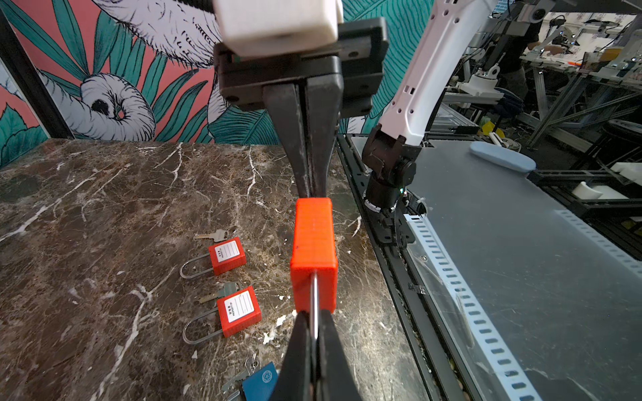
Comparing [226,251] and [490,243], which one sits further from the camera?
[490,243]

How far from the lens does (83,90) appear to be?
0.55m

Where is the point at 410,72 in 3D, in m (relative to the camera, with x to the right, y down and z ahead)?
(0.143, -0.167, 0.332)

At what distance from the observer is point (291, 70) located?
0.12 meters

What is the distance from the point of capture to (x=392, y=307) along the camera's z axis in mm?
315

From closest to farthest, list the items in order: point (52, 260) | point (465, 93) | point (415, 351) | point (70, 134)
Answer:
1. point (415, 351)
2. point (52, 260)
3. point (70, 134)
4. point (465, 93)

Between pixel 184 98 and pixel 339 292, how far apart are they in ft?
1.93

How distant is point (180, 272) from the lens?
31.1 cm

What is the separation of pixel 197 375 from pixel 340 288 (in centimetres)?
26.9

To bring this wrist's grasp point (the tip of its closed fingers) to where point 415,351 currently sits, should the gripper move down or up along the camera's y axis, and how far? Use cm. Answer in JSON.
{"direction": "down", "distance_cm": 13.2}

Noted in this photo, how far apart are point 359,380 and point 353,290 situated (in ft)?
0.33

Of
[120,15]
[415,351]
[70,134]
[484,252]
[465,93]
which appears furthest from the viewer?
[465,93]

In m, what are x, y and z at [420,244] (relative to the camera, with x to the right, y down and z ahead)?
(0.188, 0.085, 0.400)

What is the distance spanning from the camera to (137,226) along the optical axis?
0.38 meters

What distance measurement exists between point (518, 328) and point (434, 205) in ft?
0.77

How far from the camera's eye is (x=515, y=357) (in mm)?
280

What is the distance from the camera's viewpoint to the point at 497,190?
551 mm

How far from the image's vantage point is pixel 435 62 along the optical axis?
30.8cm

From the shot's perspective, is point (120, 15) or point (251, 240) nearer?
point (251, 240)

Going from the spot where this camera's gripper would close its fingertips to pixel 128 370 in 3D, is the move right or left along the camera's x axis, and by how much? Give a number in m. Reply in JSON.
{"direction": "left", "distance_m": 0.195}

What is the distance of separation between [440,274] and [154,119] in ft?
2.46

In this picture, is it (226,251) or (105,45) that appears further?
(105,45)

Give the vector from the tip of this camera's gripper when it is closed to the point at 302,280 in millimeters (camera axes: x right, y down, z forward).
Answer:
(-4, -16, 2)

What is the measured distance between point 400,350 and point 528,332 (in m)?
0.18

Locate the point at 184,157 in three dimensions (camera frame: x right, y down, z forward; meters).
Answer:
(-0.306, -0.079, 0.533)

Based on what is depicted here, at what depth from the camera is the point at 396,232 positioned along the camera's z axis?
399mm

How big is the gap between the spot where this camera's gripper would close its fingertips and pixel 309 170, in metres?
0.08
